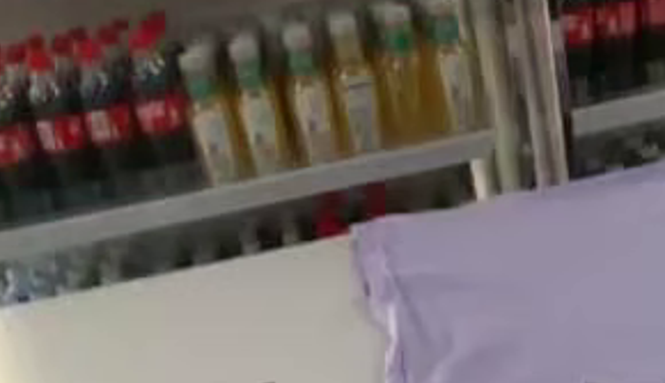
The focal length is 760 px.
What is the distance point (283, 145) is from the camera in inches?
43.85

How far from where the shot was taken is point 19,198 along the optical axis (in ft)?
3.66

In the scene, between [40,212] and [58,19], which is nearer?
[40,212]

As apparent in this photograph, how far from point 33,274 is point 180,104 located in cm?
47.1

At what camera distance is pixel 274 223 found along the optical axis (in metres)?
1.37

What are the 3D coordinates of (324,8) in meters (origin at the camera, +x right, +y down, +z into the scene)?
(-0.011, -0.317, 1.327)

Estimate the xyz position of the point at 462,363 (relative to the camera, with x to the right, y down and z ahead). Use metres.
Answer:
(0.067, 0.088, 0.383)

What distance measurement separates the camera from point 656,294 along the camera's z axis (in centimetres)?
40.6

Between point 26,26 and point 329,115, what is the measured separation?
625 mm

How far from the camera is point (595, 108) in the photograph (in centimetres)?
109.2

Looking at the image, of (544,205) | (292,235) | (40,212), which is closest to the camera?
(544,205)

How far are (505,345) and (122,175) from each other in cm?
83.1

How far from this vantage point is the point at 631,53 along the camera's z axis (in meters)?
1.11

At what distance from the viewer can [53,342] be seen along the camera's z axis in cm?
51.0

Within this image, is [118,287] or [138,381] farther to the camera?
[118,287]

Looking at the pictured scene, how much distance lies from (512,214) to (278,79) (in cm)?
63.4

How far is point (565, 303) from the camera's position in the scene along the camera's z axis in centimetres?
41.7

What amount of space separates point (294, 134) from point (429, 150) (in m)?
0.20

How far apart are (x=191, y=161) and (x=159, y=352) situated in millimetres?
681

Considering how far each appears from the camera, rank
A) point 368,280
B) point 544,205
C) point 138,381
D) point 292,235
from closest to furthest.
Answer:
point 138,381 → point 368,280 → point 544,205 → point 292,235

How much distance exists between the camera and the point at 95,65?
108.9 cm

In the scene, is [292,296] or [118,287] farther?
[118,287]

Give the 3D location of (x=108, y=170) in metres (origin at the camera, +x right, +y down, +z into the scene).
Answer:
(-0.319, -0.029, 1.116)
